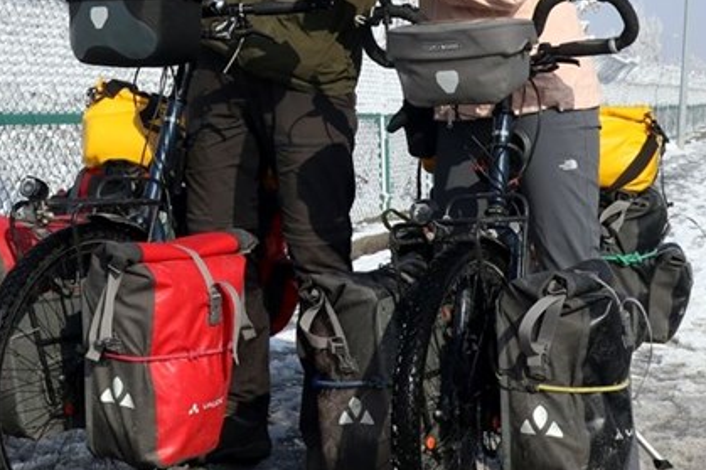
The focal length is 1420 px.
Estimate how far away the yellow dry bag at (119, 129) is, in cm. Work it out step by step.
Endpoints: (118, 80), (118, 162)
Physical size ≈ 22.9 cm
Size in pixels = 162 - 80 = 82 px
Depth = focal length × physical size / size in pixels = 1420 × 22.9 / 82 = 396.6 cm
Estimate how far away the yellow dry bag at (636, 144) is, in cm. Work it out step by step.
Endpoints: (632, 105), (632, 193)
Physical size ≈ 27.0 cm
Size in pixels = 193 - 105 = 88 px
Depth = focal length × physical size / size in pixels = 1420 × 27.0 / 88 = 435.7 cm
